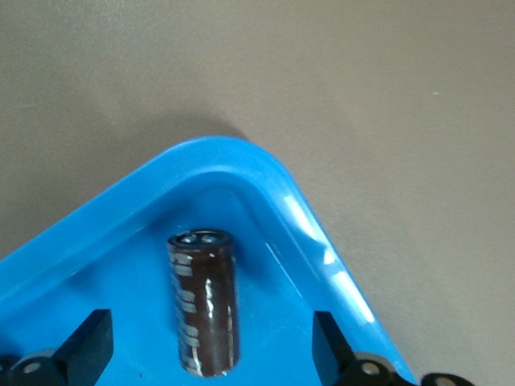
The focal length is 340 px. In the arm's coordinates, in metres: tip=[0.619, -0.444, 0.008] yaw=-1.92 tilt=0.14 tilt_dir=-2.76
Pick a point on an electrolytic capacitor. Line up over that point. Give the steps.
Electrolytic capacitor: pixel (205, 303)
Where the gripper would land: (212, 330)
Error right in the picture ≈ -0.003 m
Error up in the picture ≈ 0.022 m
Picture right, in the arm's axes = (cos(yaw), sin(yaw)) = (cos(-1.92), sin(-1.92)) = (-0.342, -0.940)
Picture up, in the arm's axes = (-sin(yaw), cos(yaw)) = (0.940, -0.342)
Move = error right × picture right + error up × picture up = -0.003 × (-0.342, -0.940) + 0.022 × (0.940, -0.342) = (0.022, -0.005) m
Goal = tip + move = (0.619, -0.444) + (0.022, -0.005) = (0.641, -0.449) m
Length of the move = √(0.022² + (-0.005)²) = 0.023 m
Already lined up (within 0.02 m)? 0.023 ≥ 0.02, so no
